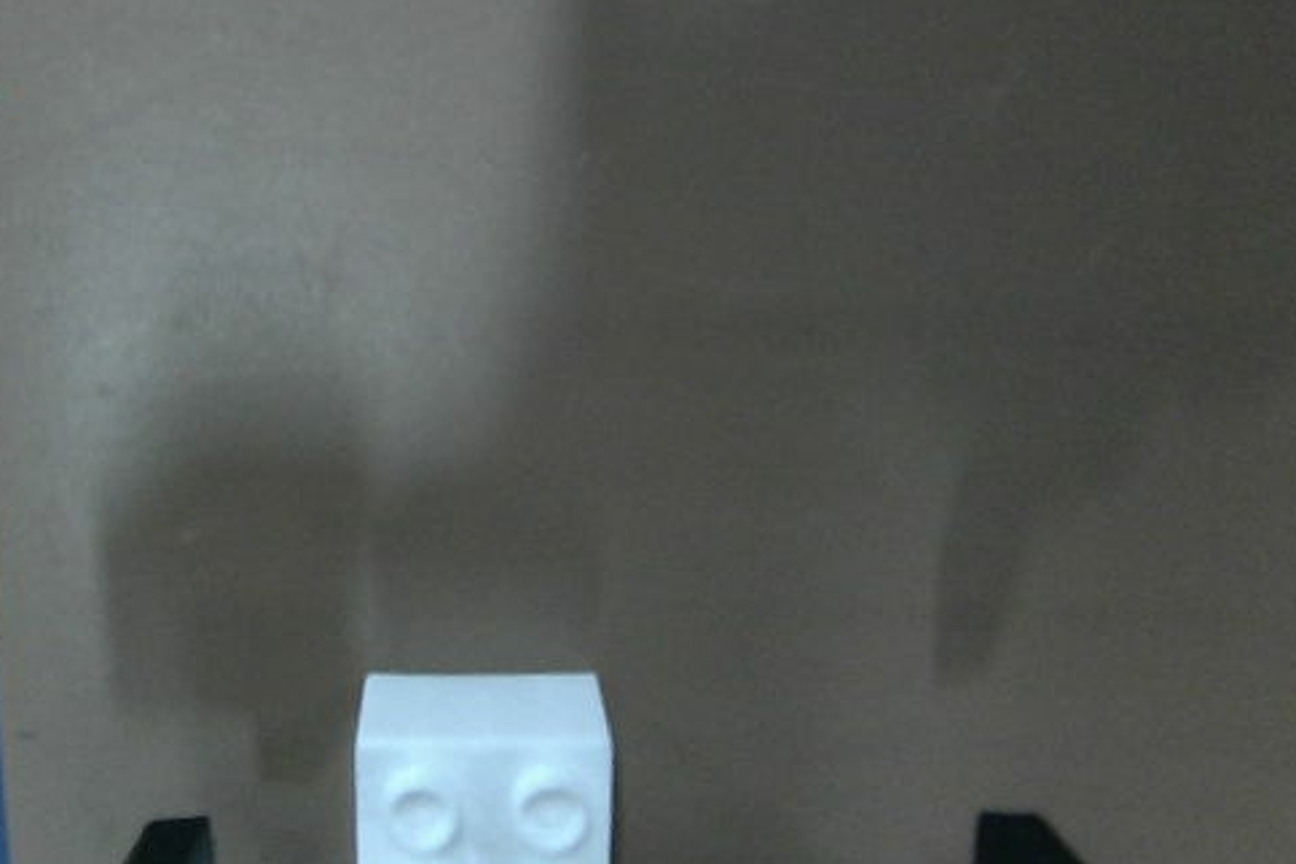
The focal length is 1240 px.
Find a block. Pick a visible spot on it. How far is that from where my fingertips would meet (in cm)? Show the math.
Where the fingertips would meet: at (599, 829), depth ~ 16.0 cm
Block: at (484, 857), depth ~ 16.3 cm
Ahead = object depth - fingertip depth = 16.3 - 16.0 = 0.3 cm
Right of the fingertips ~ -1.5 cm
Down from the fingertips ~ 0.4 cm
Straight-line distance = sqrt(ahead**2 + right**2 + down**2) = sqrt(0.3**2 + (-1.5)**2 + 0.4**2) = 1.6 cm
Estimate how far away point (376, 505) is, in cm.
17.7
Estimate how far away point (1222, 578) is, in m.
0.181
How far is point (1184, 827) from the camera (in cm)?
18.9
